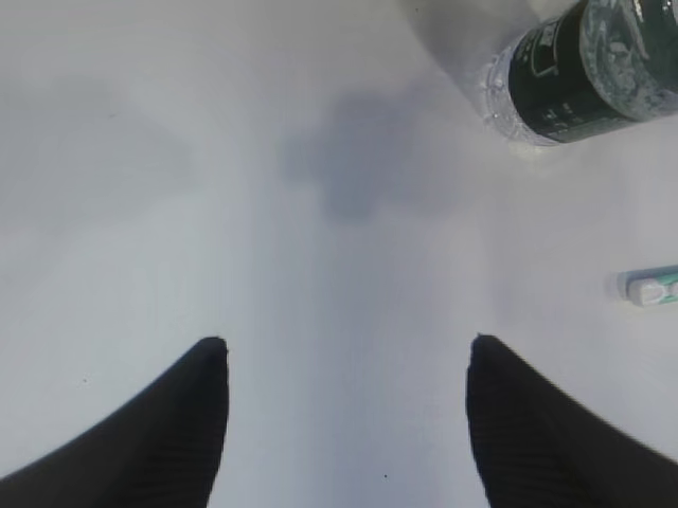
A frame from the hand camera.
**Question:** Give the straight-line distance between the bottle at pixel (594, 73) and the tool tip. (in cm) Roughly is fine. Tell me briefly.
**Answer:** About 15 cm.

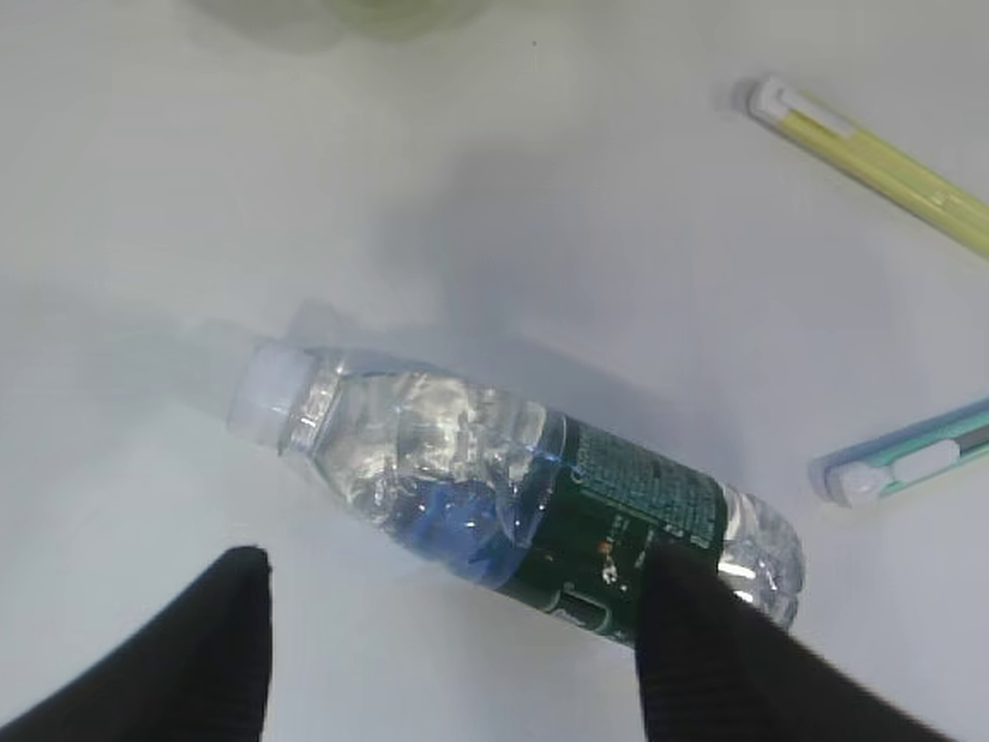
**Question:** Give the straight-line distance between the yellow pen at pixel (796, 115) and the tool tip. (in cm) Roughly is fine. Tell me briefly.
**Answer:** About 26 cm.

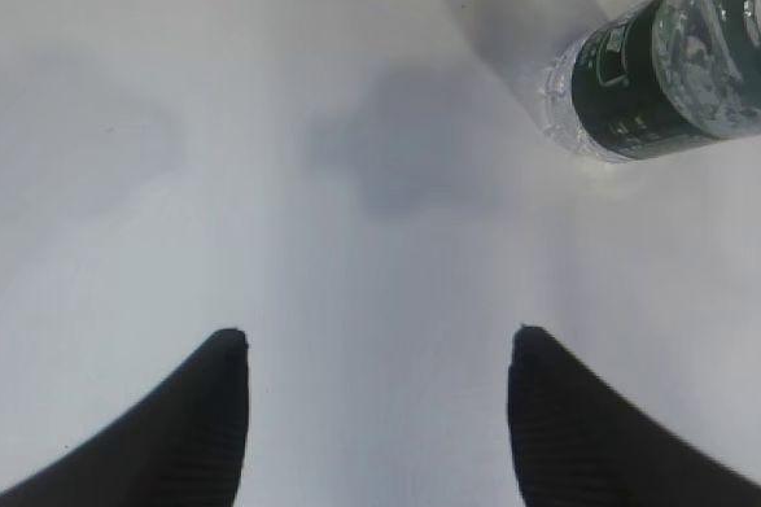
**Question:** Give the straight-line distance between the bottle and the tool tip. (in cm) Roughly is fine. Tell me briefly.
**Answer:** About 14 cm.

